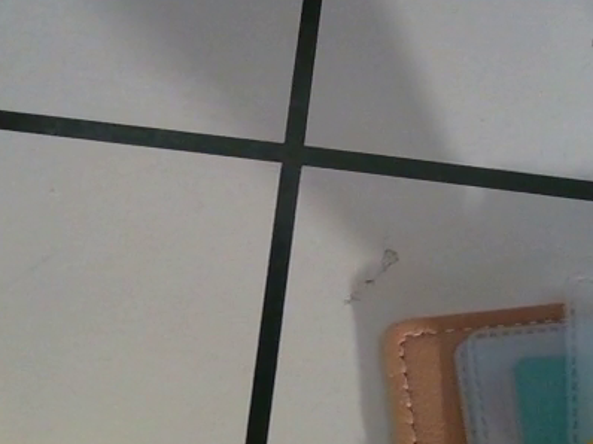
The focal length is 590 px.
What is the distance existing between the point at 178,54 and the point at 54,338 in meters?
0.060

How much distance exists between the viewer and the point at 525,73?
0.120m

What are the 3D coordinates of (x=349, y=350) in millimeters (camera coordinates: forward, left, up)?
(106, -10, -23)

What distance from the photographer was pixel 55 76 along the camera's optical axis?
117mm

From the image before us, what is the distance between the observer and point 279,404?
10.4 centimetres

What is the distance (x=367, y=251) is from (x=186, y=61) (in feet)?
0.170

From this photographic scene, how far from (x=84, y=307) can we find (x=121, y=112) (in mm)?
39

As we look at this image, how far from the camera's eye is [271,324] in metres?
0.107

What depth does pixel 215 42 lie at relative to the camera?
119 millimetres

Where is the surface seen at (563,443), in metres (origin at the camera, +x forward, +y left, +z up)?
(0.102, -0.046, -0.038)

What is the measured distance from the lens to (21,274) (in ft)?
0.353

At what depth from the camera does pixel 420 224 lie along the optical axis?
4.42 inches

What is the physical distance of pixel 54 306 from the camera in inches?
4.19

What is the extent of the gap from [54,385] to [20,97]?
0.056m

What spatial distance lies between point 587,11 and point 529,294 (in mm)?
60

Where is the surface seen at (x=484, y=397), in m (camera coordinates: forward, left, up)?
(0.105, -0.034, -0.031)

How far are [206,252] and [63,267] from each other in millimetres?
27

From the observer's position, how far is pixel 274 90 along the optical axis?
0.385 feet
